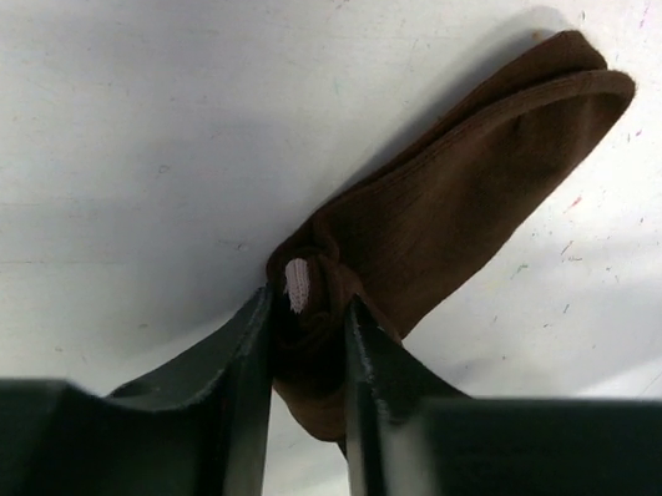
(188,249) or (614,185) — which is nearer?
(188,249)

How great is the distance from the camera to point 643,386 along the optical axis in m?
0.44

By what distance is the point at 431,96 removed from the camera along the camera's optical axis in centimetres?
15.0

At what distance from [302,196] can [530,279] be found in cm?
14.5

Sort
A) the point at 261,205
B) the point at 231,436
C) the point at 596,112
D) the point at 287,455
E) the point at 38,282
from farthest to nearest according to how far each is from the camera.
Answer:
the point at 287,455
the point at 596,112
the point at 261,205
the point at 38,282
the point at 231,436

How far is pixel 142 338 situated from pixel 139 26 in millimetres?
86

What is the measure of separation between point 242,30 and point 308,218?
0.191 ft

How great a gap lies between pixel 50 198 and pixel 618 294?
12.30 inches

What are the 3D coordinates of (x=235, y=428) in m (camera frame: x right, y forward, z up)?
(-0.017, 0.085, -0.031)

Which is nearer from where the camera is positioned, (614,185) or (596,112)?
(596,112)

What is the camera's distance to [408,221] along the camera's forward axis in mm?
162

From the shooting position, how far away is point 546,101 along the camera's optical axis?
15.6cm

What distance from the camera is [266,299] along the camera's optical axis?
0.13 m

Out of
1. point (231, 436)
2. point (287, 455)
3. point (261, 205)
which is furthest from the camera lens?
point (287, 455)

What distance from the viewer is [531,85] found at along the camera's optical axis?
0.16m

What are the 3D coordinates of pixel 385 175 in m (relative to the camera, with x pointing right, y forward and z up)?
(0.017, 0.153, 0.023)

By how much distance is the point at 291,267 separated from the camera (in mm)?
142

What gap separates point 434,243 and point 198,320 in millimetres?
86

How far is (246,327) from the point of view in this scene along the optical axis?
4.33 inches

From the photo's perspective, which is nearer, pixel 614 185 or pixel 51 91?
pixel 51 91

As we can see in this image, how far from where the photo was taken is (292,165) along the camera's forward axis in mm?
139

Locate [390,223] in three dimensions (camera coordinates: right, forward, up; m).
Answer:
(0.020, 0.160, 0.008)

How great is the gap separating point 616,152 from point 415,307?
120mm
